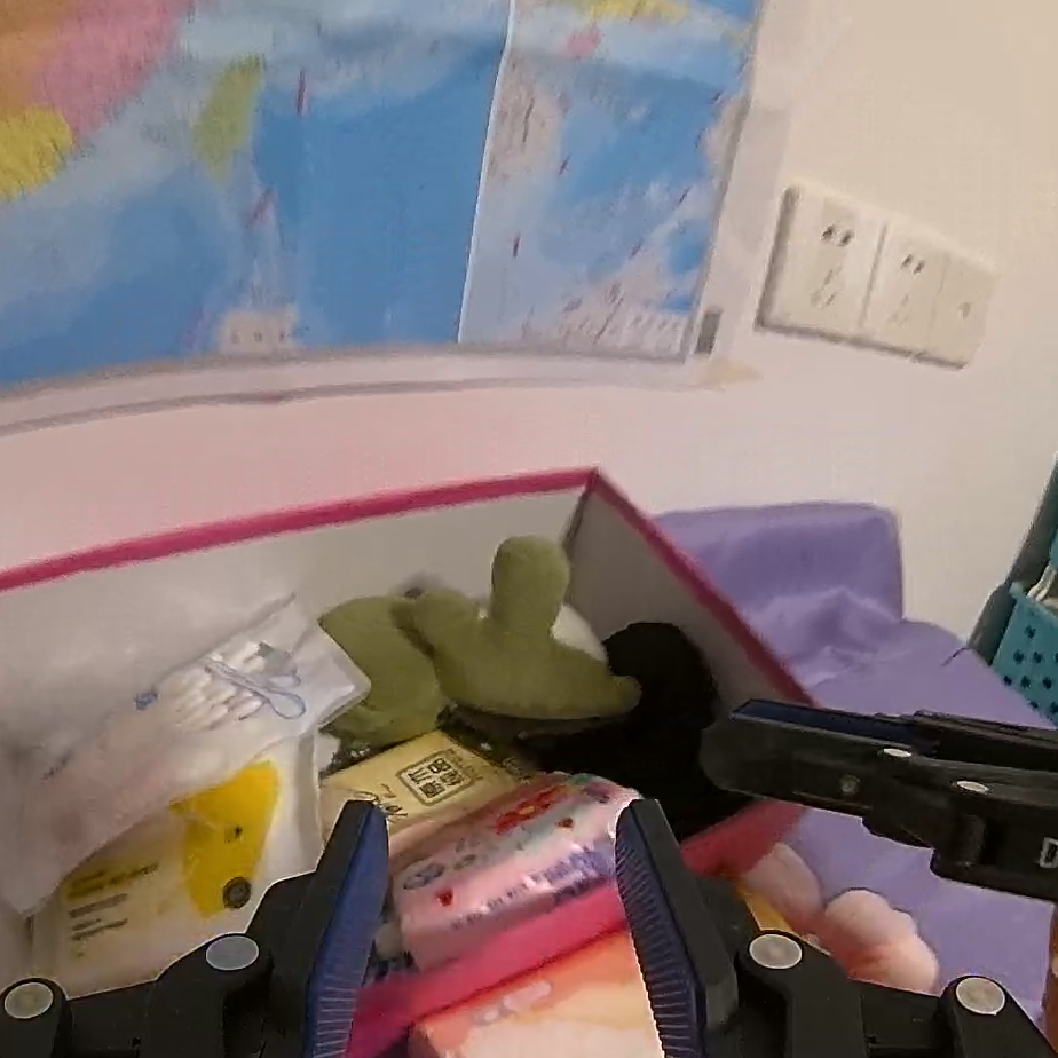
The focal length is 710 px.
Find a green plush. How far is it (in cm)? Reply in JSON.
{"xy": [407, 703], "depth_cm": 25.4}
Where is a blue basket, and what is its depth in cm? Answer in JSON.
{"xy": [1049, 662], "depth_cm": 65.4}
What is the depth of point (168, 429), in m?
0.255
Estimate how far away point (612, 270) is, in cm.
29.4
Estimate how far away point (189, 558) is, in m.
0.233
